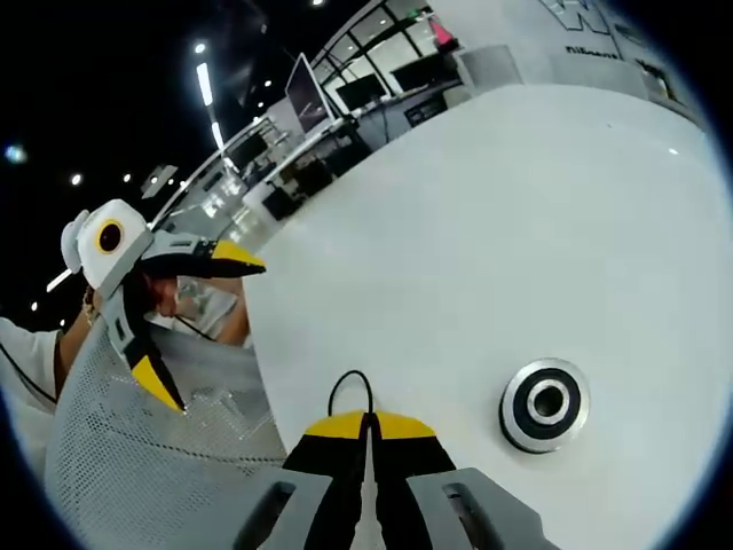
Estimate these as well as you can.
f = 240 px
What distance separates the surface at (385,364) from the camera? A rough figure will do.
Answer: 0.15 m.
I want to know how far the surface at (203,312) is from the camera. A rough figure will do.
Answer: 0.59 m.
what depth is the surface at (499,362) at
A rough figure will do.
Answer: 0.11 m.
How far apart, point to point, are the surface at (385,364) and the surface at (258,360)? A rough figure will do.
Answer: 0.15 m.
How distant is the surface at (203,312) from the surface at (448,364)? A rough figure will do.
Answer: 0.70 m.
